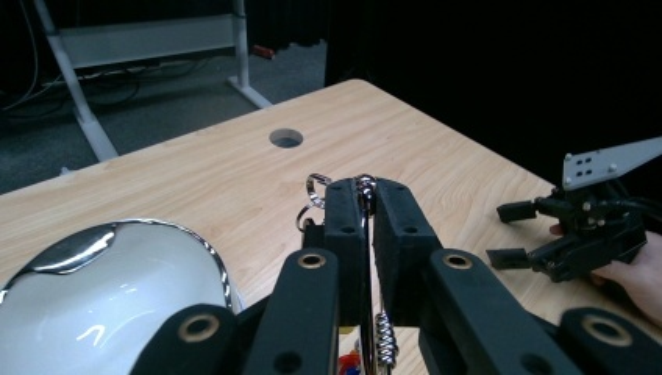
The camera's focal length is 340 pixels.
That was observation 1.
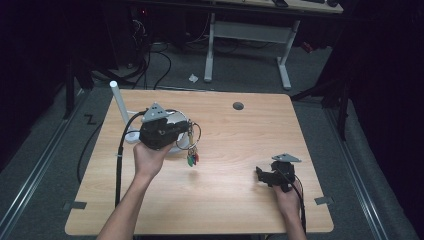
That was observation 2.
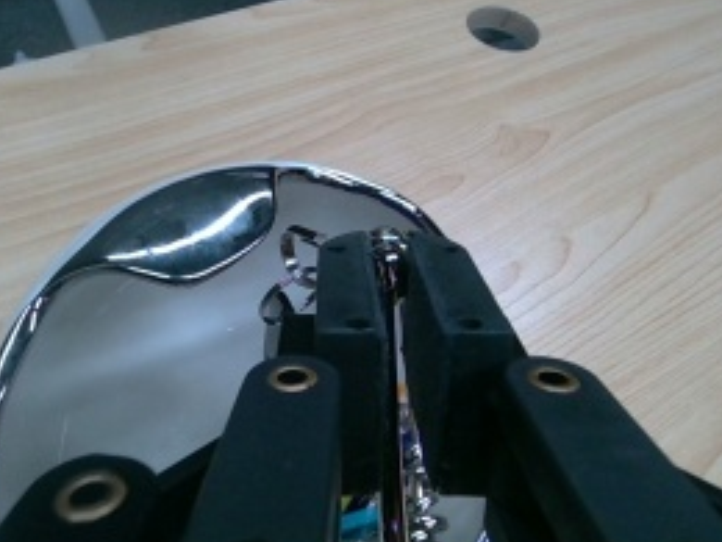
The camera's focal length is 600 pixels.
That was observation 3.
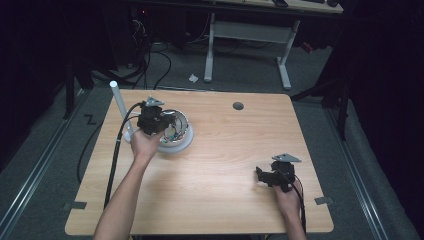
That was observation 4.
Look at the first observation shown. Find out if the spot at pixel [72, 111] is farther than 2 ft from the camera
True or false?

true

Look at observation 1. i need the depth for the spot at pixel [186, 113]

5.2 ft

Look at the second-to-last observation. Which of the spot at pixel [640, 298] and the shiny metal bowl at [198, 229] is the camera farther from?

the spot at pixel [640, 298]

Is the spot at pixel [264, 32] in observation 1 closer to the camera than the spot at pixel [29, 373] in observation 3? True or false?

false

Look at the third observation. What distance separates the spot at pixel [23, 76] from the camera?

1.0 ft

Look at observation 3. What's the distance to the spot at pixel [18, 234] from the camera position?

0.8 ft

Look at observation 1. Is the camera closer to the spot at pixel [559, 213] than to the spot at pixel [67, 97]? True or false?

true

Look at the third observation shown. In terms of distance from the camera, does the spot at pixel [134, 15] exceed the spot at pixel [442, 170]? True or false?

true

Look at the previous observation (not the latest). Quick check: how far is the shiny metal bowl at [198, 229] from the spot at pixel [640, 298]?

0.8 ft

